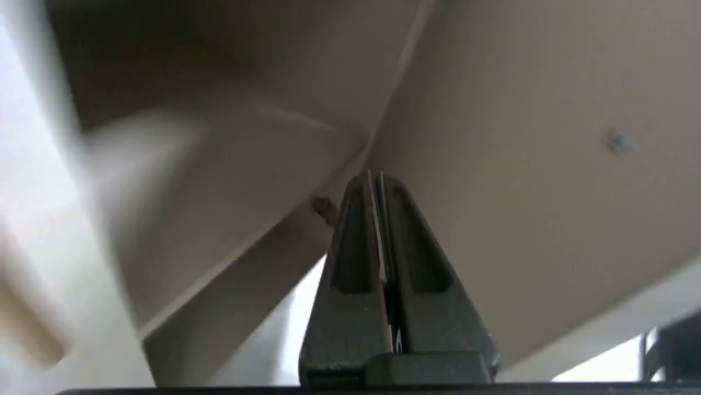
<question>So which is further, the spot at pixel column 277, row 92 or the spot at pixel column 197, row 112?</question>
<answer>spot at pixel column 277, row 92</answer>
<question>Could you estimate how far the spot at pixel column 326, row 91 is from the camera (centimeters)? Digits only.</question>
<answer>47.7</answer>
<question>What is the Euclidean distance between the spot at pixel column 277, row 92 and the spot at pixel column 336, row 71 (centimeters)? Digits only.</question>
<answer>9.8</answer>
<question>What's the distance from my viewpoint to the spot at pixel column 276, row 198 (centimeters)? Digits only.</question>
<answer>35.4</answer>
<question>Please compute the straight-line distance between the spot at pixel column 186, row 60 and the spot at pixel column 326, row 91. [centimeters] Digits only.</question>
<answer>21.3</answer>
